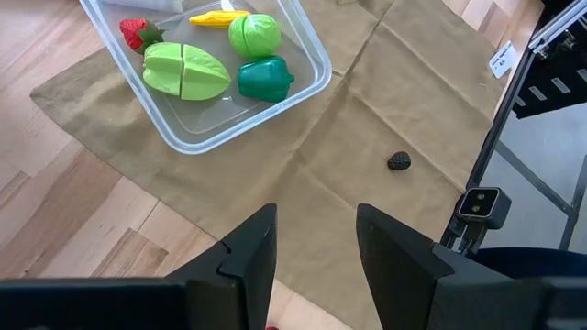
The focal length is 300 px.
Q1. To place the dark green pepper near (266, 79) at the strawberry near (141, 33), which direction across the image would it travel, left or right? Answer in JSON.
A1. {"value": "left"}

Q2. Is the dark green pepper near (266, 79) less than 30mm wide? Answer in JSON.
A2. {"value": false}

